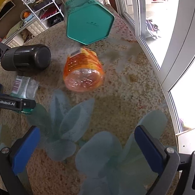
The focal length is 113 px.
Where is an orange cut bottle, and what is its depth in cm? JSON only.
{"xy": [83, 70], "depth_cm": 16.1}
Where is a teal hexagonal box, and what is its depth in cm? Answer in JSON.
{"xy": [89, 22], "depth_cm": 19.5}
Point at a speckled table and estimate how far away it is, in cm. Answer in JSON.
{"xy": [124, 97], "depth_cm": 18.9}
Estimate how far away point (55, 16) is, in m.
1.292
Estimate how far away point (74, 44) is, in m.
0.270
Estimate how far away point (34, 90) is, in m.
0.227
